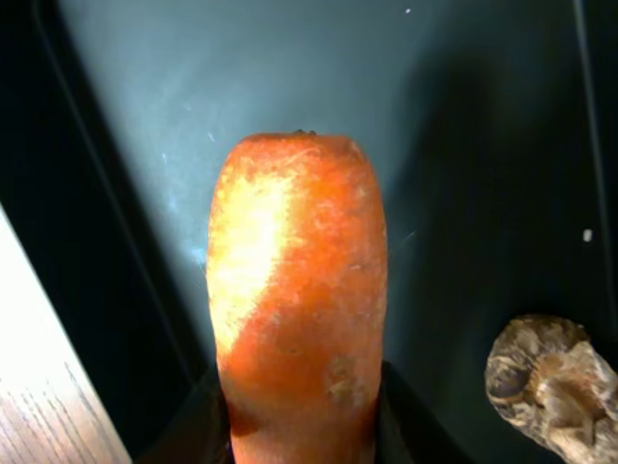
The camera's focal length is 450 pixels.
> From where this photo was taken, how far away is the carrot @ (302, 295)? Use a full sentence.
The camera is separated from the carrot @ (302, 295) by 2.6 inches.
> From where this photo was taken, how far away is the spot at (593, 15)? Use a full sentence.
The camera is separated from the spot at (593, 15) by 5.2 inches.
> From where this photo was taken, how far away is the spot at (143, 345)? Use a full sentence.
The camera is separated from the spot at (143, 345) by 6.6 inches.
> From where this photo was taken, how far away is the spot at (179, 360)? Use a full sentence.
The camera is separated from the spot at (179, 360) by 7.3 inches.
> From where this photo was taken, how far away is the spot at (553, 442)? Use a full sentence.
The camera is separated from the spot at (553, 442) by 6.4 inches.
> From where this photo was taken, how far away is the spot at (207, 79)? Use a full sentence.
The camera is separated from the spot at (207, 79) by 5.9 inches.
